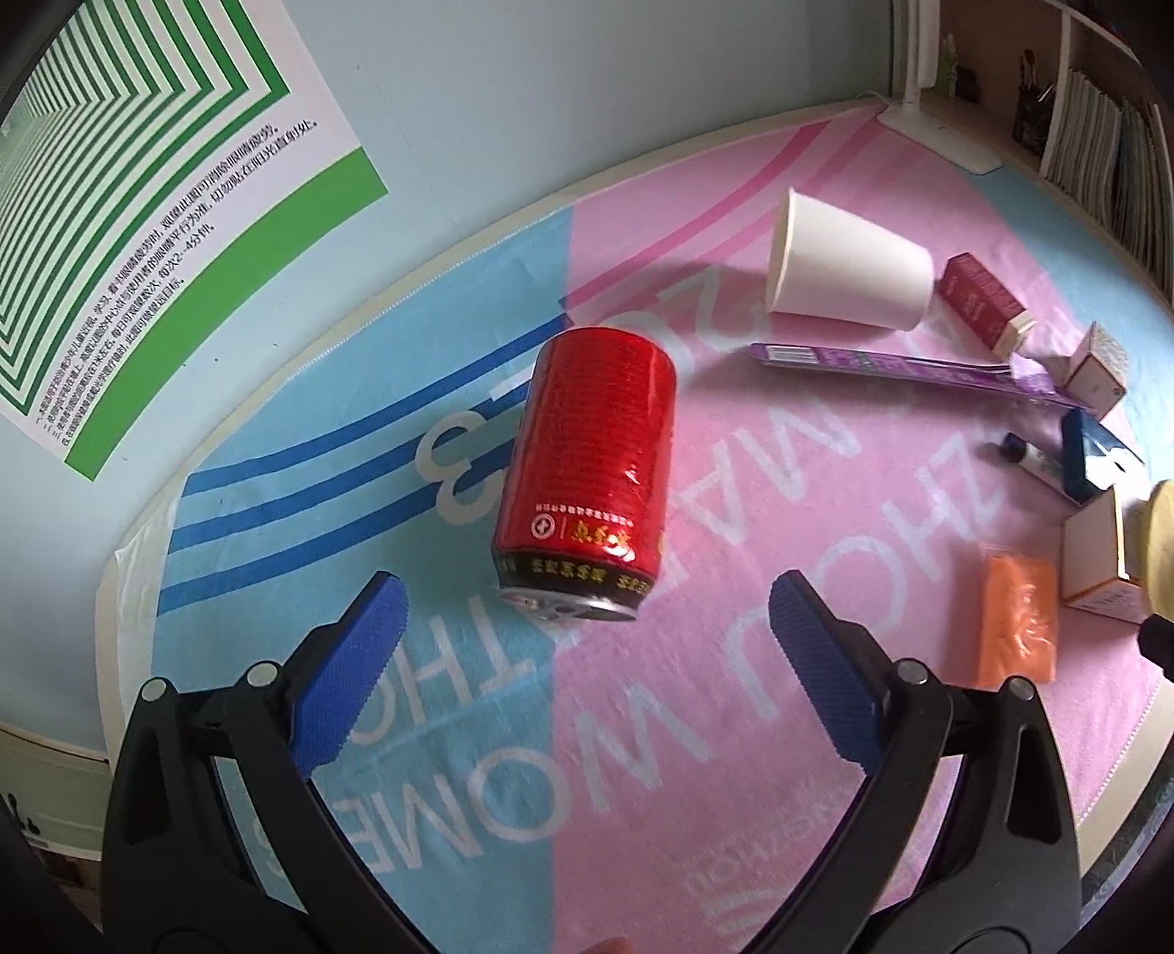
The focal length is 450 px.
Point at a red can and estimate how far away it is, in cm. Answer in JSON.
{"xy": [591, 474], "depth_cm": 15.3}
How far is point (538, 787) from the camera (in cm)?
15.8
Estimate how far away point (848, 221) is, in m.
0.179
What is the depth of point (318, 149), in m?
0.239
